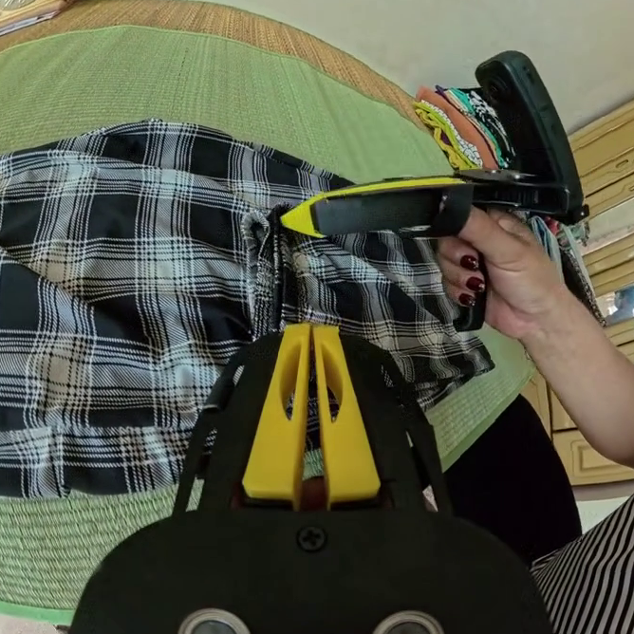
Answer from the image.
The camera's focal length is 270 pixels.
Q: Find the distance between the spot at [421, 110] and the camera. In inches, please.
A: The spot at [421, 110] sits about 29.0 in away.
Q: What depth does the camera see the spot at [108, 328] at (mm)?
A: It's roughly 146 mm from the lens.
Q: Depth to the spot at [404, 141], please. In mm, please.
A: Depth: 548 mm.
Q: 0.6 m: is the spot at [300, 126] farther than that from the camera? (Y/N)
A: N
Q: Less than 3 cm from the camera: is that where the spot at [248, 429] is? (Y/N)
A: N
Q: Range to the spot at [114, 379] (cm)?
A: 14.2 cm, roughly.
